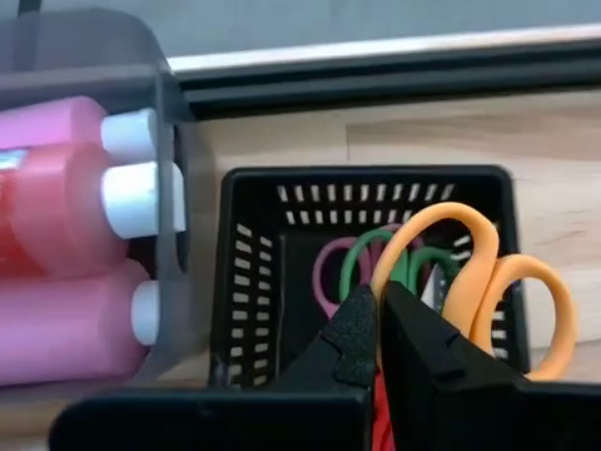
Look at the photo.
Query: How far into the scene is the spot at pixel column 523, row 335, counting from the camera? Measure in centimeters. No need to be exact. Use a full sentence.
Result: Seen from the camera, the spot at pixel column 523, row 335 lies at a depth of 13 cm.
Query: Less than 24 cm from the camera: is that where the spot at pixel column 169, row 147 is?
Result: Yes
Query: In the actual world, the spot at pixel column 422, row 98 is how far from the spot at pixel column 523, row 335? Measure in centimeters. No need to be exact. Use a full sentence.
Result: The distance of the spot at pixel column 422, row 98 from the spot at pixel column 523, row 335 is about 13 cm.
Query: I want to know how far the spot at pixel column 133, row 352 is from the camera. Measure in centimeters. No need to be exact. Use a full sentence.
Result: The distance from the camera to the spot at pixel column 133, row 352 is 16 cm.
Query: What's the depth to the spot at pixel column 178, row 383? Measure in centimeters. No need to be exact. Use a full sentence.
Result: In this image, the depth of the spot at pixel column 178, row 383 is roughly 20 cm.
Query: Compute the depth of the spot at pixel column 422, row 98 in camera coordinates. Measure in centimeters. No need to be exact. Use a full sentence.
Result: The camera sees the spot at pixel column 422, row 98 at a depth of 21 cm.
